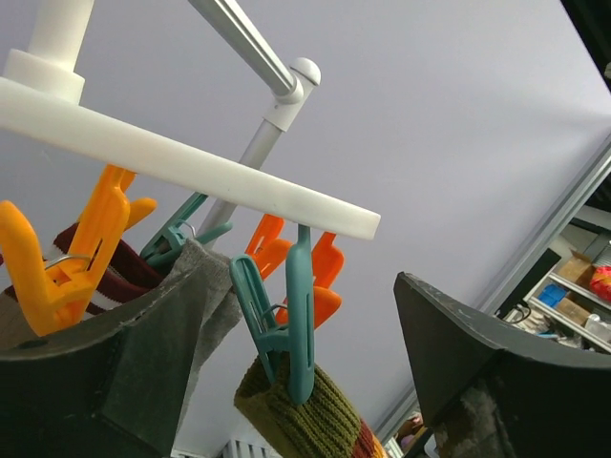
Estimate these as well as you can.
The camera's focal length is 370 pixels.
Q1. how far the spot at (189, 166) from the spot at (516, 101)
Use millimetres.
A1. Approx. 685 mm

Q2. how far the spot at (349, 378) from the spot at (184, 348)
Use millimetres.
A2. Approx. 664 mm

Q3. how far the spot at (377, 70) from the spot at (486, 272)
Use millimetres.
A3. Approx. 482 mm

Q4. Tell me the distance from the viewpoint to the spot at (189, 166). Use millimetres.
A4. Approx. 109 mm

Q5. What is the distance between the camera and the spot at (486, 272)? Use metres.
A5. Approx. 0.771 m

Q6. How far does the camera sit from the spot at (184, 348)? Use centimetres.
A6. Approx. 13.7 cm

